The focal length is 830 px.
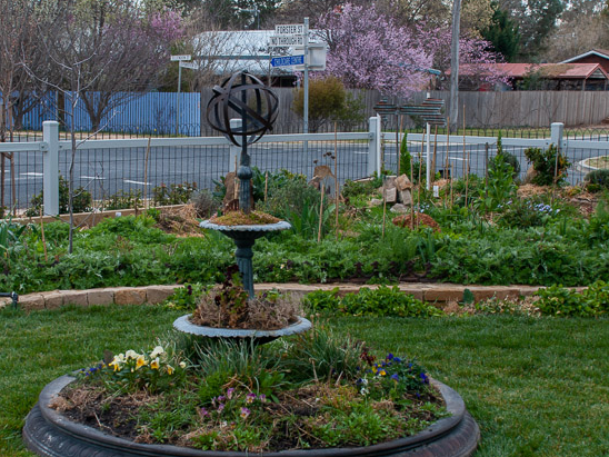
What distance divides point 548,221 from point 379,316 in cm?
343

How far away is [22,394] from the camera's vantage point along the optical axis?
457 centimetres

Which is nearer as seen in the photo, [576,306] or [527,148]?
[576,306]

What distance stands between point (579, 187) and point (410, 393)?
949 cm

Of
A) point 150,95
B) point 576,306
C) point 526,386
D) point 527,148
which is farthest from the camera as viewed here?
point 150,95

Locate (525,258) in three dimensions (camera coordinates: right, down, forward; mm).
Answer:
(1965, 271, 7498)

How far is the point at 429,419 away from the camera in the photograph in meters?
4.03

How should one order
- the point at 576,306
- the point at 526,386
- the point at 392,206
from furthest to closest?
1. the point at 392,206
2. the point at 576,306
3. the point at 526,386

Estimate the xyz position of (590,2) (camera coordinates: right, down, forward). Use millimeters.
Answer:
(25320, -19965, 75694)

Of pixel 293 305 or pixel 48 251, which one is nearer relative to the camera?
pixel 293 305

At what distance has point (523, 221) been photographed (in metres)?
9.24

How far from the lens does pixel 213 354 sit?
164 inches

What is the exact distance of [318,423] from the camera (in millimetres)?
3741

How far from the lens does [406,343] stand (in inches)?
235

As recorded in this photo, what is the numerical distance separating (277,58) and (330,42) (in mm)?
21962

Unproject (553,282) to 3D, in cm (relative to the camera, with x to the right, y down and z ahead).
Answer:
(219, 48, 739)

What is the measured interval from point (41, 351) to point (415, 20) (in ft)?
140

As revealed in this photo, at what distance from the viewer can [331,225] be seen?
30.5 ft

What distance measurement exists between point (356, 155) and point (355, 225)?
1098cm

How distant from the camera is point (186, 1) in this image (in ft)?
181

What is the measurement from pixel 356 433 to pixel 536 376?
2033mm

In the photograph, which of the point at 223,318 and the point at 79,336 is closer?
the point at 223,318

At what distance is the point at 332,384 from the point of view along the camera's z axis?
166 inches
